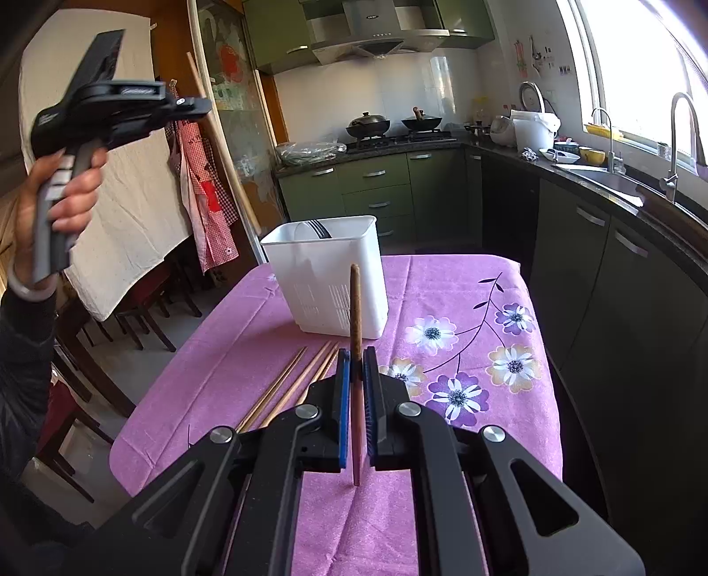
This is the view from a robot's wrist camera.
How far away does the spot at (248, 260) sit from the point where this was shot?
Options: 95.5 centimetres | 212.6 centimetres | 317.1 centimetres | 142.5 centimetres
142.5 centimetres
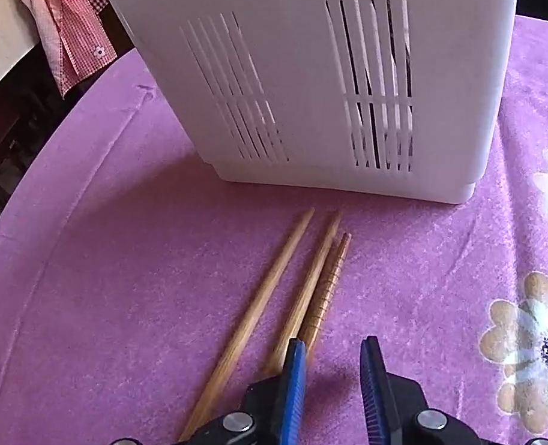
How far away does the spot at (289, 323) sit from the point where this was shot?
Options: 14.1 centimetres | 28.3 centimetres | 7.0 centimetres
14.1 centimetres
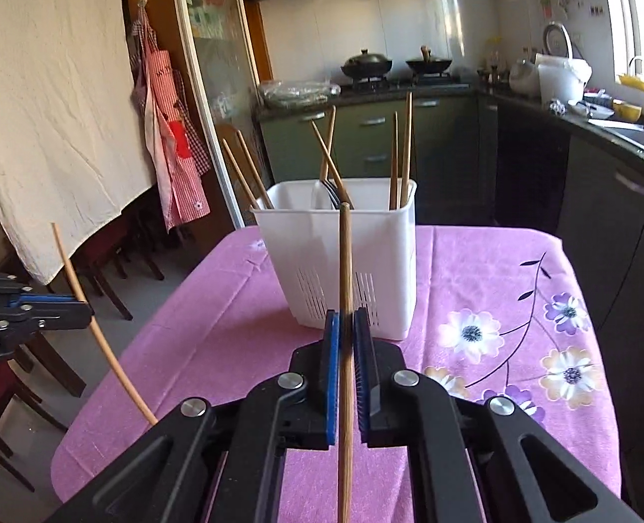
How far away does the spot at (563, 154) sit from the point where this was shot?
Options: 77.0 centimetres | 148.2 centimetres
77.0 centimetres
